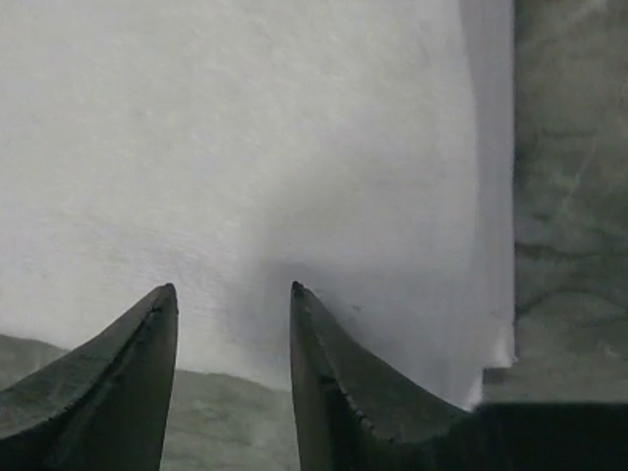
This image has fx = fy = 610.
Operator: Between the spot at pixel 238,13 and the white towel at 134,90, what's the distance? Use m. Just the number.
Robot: 0.039
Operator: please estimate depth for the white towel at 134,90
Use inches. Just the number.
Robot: 6.5
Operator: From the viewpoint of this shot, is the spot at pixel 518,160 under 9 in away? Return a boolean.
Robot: true
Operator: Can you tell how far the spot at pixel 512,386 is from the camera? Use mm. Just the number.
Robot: 171
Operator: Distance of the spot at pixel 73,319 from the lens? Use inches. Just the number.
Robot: 8.2
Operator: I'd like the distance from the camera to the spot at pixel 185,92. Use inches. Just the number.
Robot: 6.3
